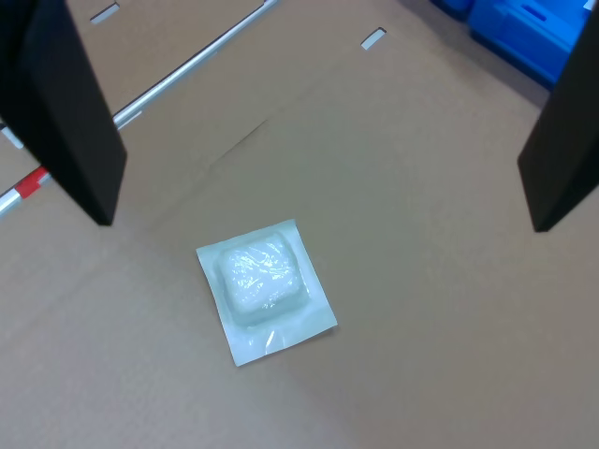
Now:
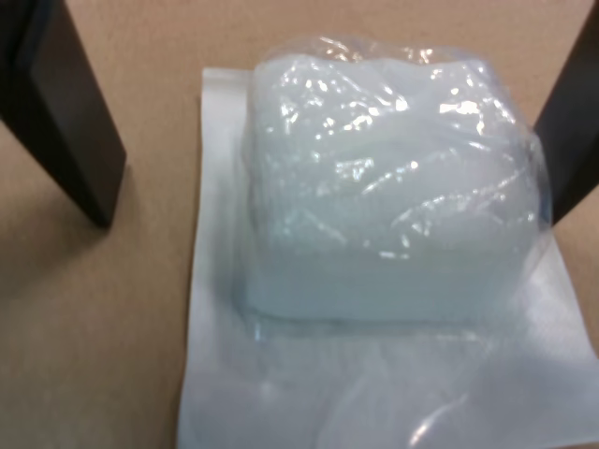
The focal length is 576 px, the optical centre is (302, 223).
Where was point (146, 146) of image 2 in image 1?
[189, 282]
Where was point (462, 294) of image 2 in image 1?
[290, 304]
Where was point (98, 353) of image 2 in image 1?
[206, 348]
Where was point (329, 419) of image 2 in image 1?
[268, 344]
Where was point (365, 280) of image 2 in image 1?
[266, 312]
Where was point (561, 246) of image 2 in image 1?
[319, 270]
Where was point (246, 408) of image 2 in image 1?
[247, 348]
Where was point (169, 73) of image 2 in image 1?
[183, 249]
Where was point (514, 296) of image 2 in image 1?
[306, 295]
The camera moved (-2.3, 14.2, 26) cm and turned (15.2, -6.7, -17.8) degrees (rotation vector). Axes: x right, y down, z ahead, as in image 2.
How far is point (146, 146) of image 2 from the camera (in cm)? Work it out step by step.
In image 1: (189, 282)
Lens distortion: small
Corrected for the turn = (189, 282) rotated by (-15.2, 6.7, 17.8) degrees = (215, 410)
Disparity in y = 410 - 146 = 264 px
Pixels from centre = 410 - 223 = 187 px
Depth = (focal length * move down - pixels from centre * move ahead) / disparity = (576 * 14.2 - 187 * 26) / 264 = (8179.2 - 4862) / 264 = 3317.2 / 264 = 12.6 cm
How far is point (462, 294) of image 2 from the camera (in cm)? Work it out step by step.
In image 1: (290, 304)
Lens distortion: small
Corrected for the turn = (290, 304) rotated by (-15.2, 6.7, 17.8) degrees = (307, 470)
Disparity in y = 470 - 294 = 176 px
Pixels from centre = 470 - 223 = 247 px
Depth = (focal length * move down - pixels from centre * move ahead) / disparity = (576 * 14.2 - 247 * 26) / 176 = (8179.2 - 6422) / 176 = 1757.2 / 176 = 10.0 cm
